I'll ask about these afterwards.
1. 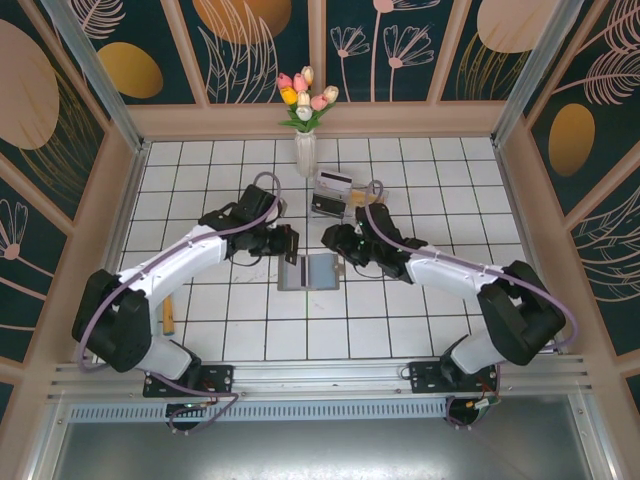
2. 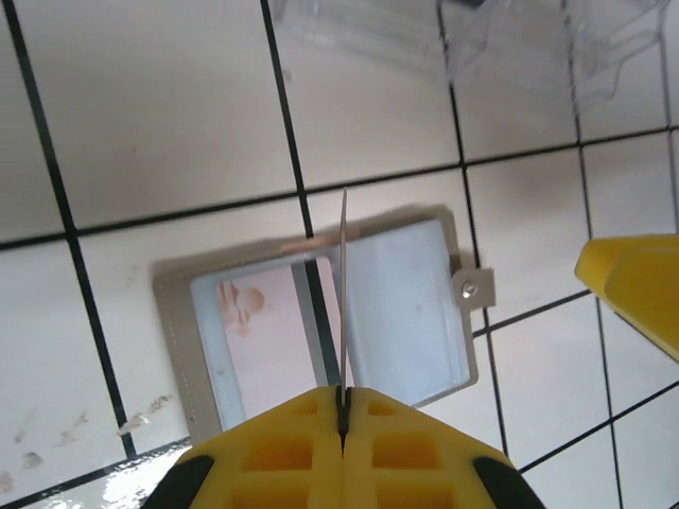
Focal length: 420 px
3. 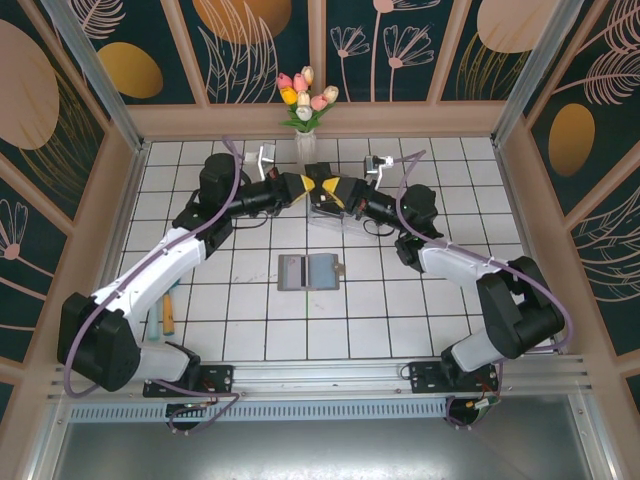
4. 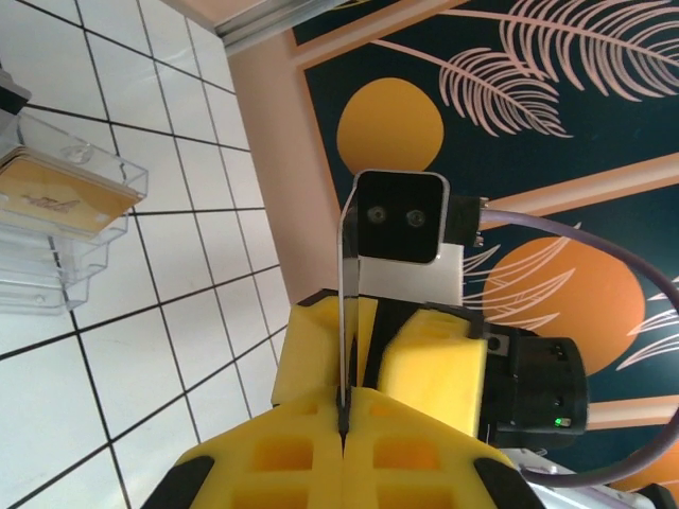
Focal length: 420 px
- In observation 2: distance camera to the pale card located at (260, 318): 19.1 centimeters.
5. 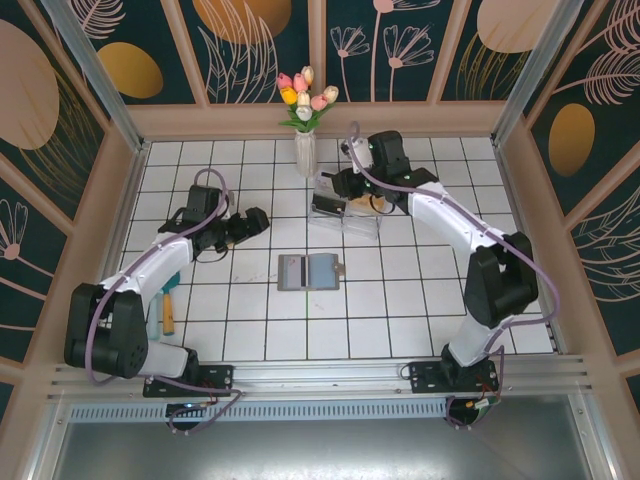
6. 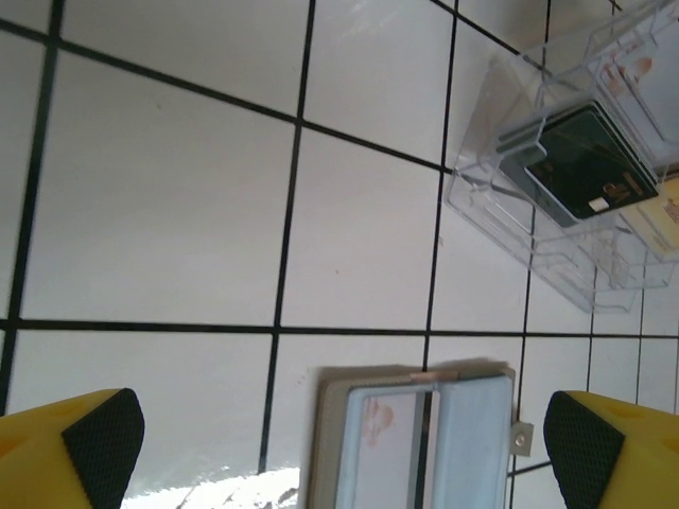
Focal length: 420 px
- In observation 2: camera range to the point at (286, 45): 19.8 centimeters.
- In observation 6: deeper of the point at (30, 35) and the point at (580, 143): The point at (580, 143).
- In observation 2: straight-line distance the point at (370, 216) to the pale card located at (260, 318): 7.7 centimeters.
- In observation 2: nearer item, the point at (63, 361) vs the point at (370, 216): The point at (63, 361).
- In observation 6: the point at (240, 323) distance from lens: 18.7 centimeters.
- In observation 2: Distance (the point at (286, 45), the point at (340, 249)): 10.1 centimeters.
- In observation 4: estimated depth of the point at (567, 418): 22.8 centimeters.
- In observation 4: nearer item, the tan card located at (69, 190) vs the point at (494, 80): The tan card located at (69, 190).
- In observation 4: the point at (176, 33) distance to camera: 58.7 centimeters.
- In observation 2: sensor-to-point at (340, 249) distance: 20.4 centimeters.
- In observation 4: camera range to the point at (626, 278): 62.2 centimeters.
